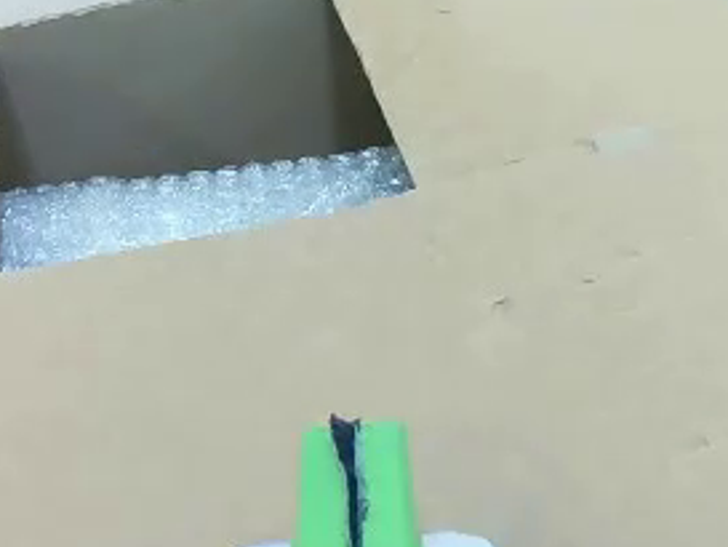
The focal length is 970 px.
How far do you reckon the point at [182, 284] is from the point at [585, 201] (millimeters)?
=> The vector from the point at [182, 284] to the point at [585, 201] has a length of 94 mm.
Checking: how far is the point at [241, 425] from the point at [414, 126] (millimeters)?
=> The segment joining the point at [241, 425] and the point at [414, 126] has a length of 101 mm.
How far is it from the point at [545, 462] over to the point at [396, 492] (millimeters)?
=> The vector from the point at [545, 462] to the point at [396, 492] has a length of 54 mm.
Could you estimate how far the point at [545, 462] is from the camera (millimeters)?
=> Looking through the camera, the point at [545, 462] is about 172 mm away.
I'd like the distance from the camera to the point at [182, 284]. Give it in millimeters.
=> In this image, the depth of the point at [182, 284] is roughly 205 mm.
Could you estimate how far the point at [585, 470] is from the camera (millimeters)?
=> Measured from the camera, the point at [585, 470] is 171 mm away.
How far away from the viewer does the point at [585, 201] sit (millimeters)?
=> Along the camera's viewing axis, the point at [585, 201] is 222 mm out.
